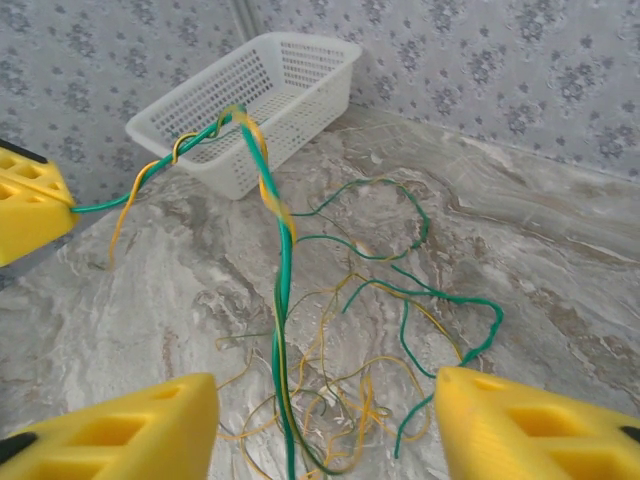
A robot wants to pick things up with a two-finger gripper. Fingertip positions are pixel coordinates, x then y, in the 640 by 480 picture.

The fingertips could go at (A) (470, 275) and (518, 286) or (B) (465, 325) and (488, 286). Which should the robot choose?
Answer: B

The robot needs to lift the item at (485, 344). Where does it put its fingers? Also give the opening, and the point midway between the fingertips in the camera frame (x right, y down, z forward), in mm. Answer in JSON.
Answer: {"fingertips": [[460, 314], [511, 328]], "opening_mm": 49, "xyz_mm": [164, 81, 389]}

